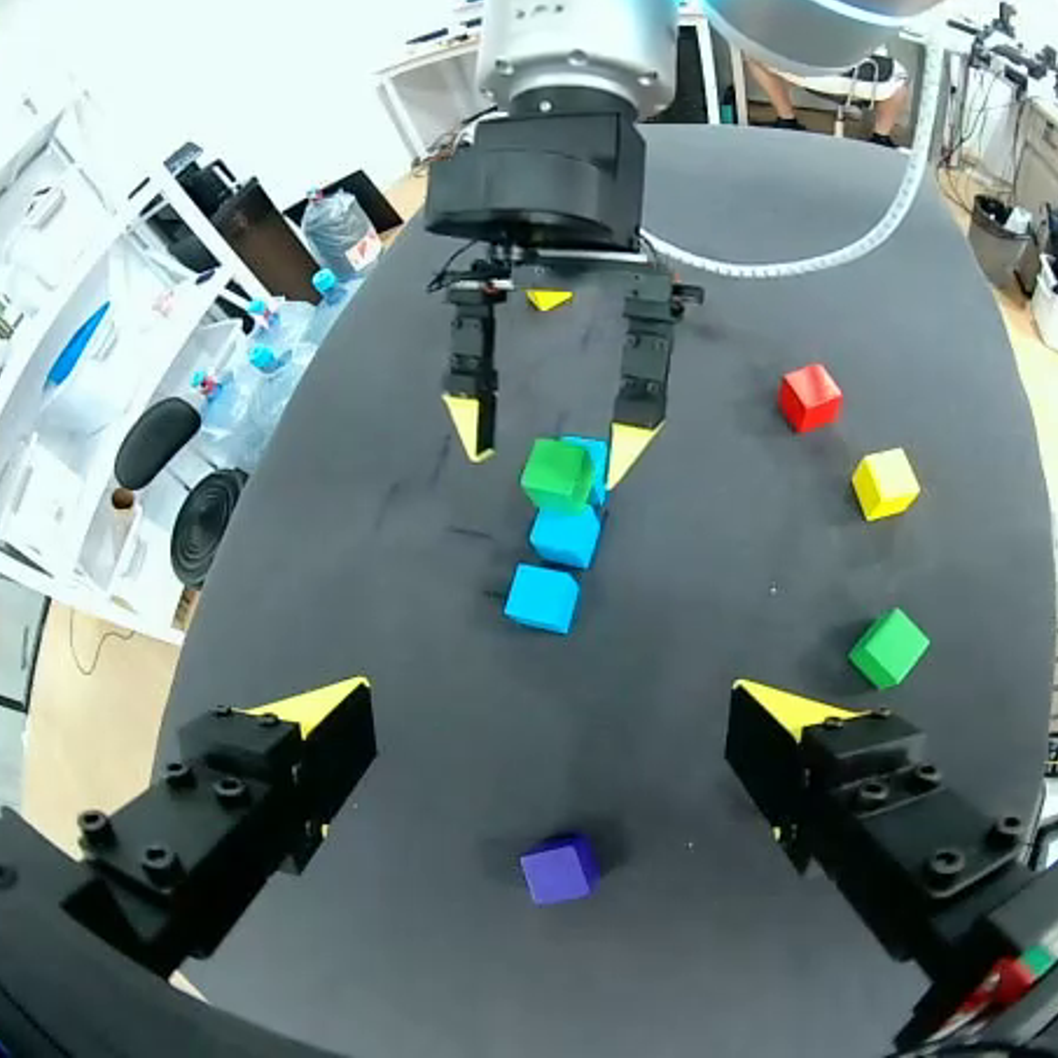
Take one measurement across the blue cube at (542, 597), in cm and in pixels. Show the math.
Actual size ≈ 3.2 cm
Endpoints: (535, 627), (549, 570)
Size in pixels = √((549 - 535)² + (627 - 570)²) = 59 px
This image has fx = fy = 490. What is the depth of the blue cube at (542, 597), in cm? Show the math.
Distance = focal length × actual size / size in pixels = 490 × 3.2 / 59 = 26.6 cm
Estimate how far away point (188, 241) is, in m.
1.183
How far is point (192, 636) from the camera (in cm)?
35.9
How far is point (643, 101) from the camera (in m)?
0.165
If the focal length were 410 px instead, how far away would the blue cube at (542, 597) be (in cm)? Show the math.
Distance = focal length × actual size / size in pixels = 410 × 3.2 / 59 = 22.2 cm
